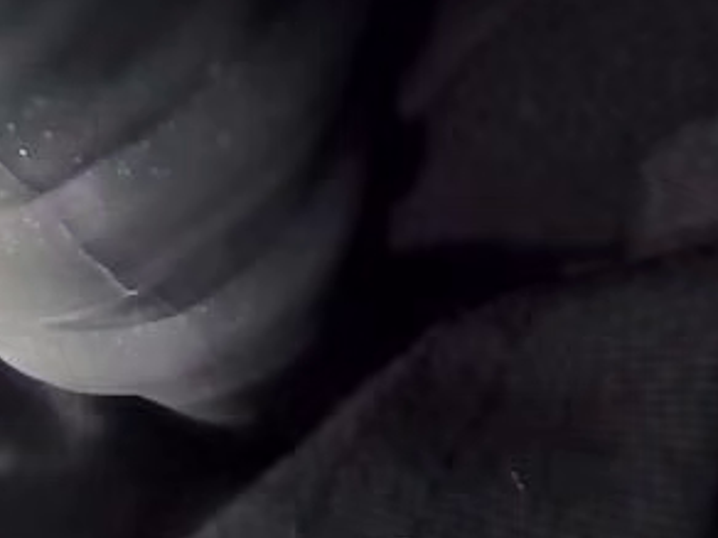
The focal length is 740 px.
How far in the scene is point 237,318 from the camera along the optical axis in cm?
6.2

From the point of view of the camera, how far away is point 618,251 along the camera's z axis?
0.065m

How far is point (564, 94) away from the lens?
0.064 m

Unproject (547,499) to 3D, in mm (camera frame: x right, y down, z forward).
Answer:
(14, 18, 57)

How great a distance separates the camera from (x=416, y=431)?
0.203 feet

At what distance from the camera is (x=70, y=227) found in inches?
2.11

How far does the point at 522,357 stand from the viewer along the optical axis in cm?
6.3

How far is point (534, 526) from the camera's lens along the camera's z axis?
0.184 feet

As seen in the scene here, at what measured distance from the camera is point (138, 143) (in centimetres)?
5.2

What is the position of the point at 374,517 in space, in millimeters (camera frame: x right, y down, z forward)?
(1, 20, 58)

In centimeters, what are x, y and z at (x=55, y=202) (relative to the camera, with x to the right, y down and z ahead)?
(-2.2, -0.5, 5.3)

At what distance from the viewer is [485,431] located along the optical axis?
0.061 metres
